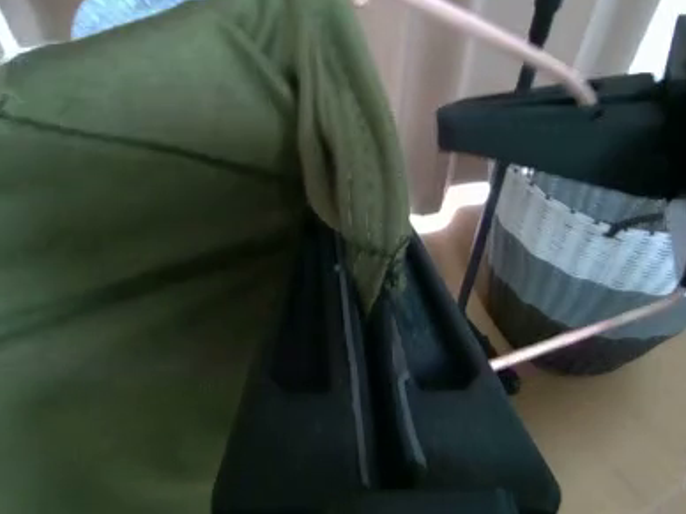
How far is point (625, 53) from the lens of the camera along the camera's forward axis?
137.1 centimetres

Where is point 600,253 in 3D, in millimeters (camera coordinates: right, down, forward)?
(450, -7, 1044)

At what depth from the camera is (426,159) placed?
124.7cm

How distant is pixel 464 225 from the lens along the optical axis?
1.463 meters

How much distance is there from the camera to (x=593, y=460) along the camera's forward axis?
1257mm

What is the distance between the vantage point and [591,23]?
122.5 centimetres

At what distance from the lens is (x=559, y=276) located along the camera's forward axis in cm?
111.4

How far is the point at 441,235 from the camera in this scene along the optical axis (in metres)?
1.462

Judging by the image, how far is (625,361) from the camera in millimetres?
1319

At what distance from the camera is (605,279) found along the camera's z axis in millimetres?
1089
